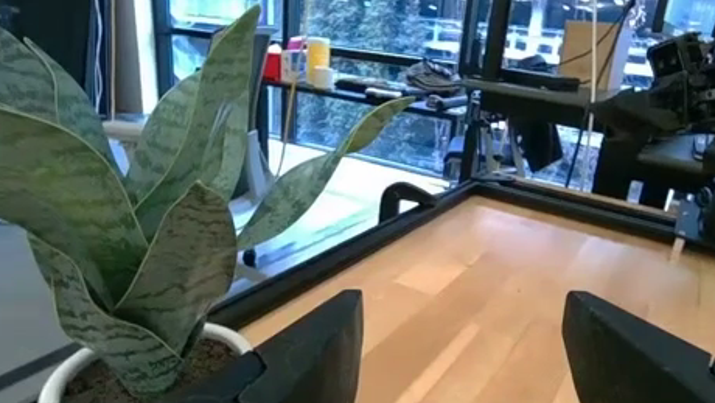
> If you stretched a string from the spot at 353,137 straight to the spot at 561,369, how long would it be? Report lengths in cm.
Around 27.6 cm.
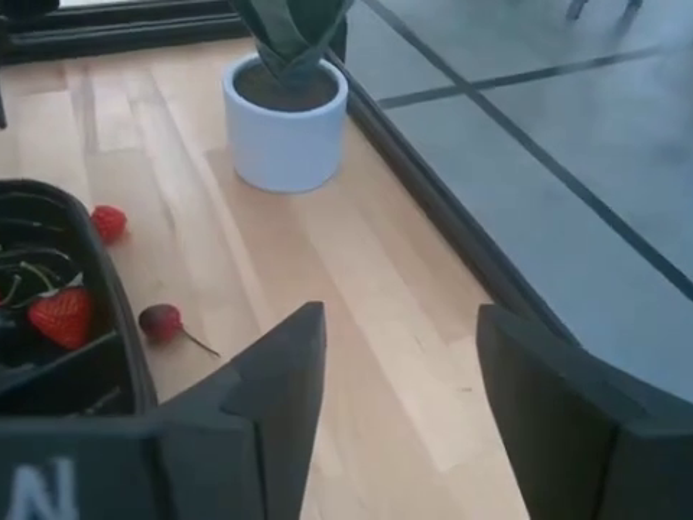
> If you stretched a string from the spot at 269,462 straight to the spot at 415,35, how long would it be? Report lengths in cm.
Around 270.1 cm.
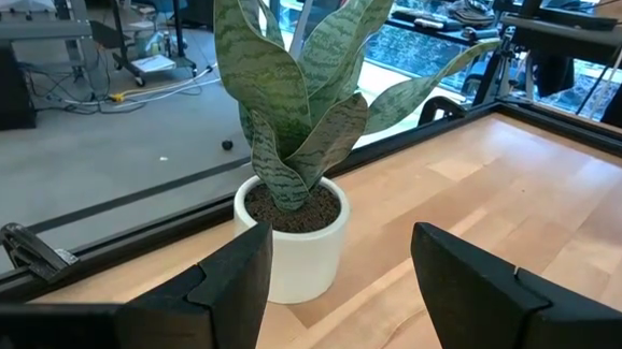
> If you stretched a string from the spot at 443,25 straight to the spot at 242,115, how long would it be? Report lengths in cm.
Around 195.0 cm.
